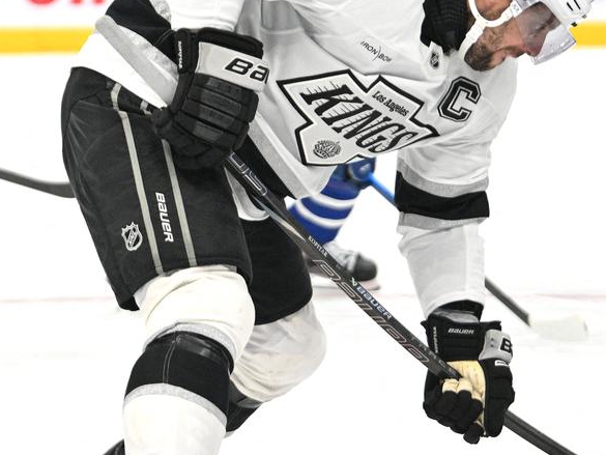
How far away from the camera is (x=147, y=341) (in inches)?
169

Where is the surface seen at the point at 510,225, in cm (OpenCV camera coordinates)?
(68, -1, 1087)

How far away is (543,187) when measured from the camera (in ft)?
39.9

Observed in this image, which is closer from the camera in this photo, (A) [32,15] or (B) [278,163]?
(B) [278,163]

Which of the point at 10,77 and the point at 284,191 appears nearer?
the point at 284,191

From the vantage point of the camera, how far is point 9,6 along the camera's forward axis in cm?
1780

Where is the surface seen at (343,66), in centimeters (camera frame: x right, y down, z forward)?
(6, -23, 482)

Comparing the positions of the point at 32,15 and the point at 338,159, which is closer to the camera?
the point at 338,159

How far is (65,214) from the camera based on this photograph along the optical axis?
1087 centimetres

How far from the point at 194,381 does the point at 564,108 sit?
11757 mm

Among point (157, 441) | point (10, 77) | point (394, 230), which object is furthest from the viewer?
point (10, 77)

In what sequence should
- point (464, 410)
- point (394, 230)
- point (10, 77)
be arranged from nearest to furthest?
point (464, 410)
point (394, 230)
point (10, 77)

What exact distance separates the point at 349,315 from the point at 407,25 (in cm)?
397

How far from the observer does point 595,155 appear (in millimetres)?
13428

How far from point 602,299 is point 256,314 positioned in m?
3.87

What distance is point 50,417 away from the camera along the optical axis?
22.0 ft

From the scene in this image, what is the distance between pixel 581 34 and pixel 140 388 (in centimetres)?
1580

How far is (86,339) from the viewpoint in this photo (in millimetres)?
8017

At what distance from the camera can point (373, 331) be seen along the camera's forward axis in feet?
27.3

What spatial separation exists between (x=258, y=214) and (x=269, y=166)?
0.14 metres

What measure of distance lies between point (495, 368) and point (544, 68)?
13.1 metres

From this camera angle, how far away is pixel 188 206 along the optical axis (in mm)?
4492

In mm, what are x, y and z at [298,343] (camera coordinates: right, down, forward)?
(-7, 185, 5301)
